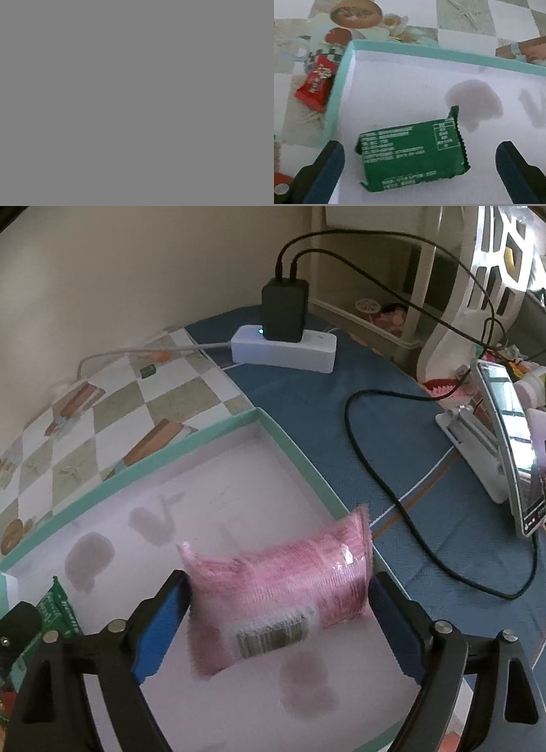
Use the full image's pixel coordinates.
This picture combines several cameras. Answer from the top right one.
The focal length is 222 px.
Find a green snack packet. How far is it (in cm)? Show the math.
Location: (414, 156)
Edges: (405, 125), (417, 184)
Span in the image = √((417 - 405)² + (184 - 125)²) = 60 px
Real span ≈ 4.0 cm
Depth = focal length · real span / span in the image = 222 · 4.0 / 60 = 14.8 cm
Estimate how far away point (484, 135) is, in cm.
18.1
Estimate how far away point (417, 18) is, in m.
0.22
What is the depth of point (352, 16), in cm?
20.6
